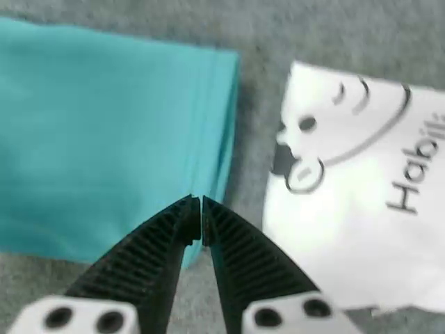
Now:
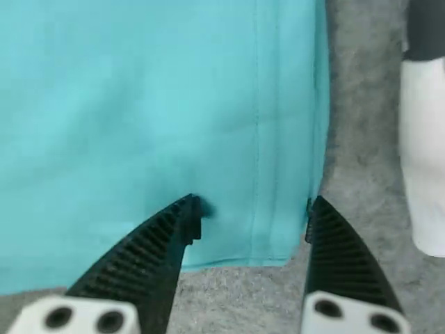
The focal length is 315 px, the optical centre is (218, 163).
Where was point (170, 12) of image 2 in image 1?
[156, 113]
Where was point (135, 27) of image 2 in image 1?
[134, 114]
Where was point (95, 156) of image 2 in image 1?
[83, 176]
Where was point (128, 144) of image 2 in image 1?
[107, 175]
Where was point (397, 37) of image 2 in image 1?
[269, 159]
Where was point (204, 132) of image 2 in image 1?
[155, 180]
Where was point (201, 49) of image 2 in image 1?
[167, 136]
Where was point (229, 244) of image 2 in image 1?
hidden
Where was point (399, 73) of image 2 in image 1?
[268, 177]
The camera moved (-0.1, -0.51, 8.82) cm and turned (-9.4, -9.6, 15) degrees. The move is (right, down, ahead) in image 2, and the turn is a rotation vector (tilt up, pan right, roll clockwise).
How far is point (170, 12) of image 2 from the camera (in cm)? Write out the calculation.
In image 1: (156, 113)
Lens distortion: small
Corrected for the turn = (156, 113) rotated by (9.4, 9.6, -15) degrees = (190, 72)
Shift in y = 72 - 12 = 60 px
Pixels from centre = 72 - 163 = -91 px
Depth = (focal length * move down - pixels from centre * move ahead) / shift = (315 * (-0.51) - (-91) * 8.82) / 60 = (-160.65 - (-802.62)) / 60 = 641.97 / 60 = 10.7 cm
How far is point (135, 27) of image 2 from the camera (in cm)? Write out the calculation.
In image 1: (134, 114)
Lens distortion: small
Corrected for the turn = (134, 114) rotated by (9.4, 9.6, -15) degrees = (170, 79)
Shift in y = 79 - 27 = 52 px
Pixels from centre = 79 - 163 = -84 px
Depth = (focal length * move down - pixels from centre * move ahead) / shift = (315 * (-0.51) - (-84) * 8.82) / 52 = (-160.65 - (-740.88)) / 52 = 580.23 / 52 = 11.2 cm
